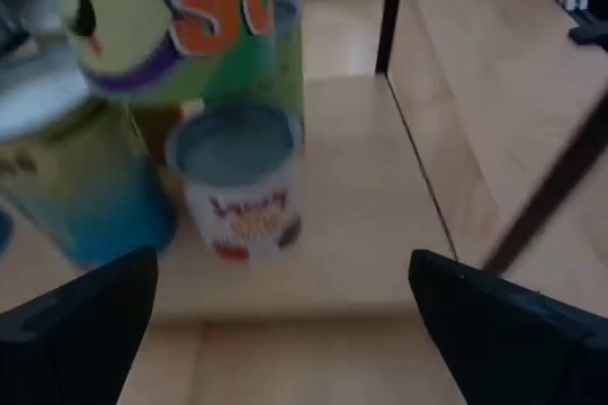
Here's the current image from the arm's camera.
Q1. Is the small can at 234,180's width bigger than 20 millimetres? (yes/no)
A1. yes

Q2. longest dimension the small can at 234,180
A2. 82 millimetres.

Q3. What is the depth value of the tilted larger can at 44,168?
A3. That's 138 millimetres.

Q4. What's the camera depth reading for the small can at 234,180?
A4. 164 millimetres.

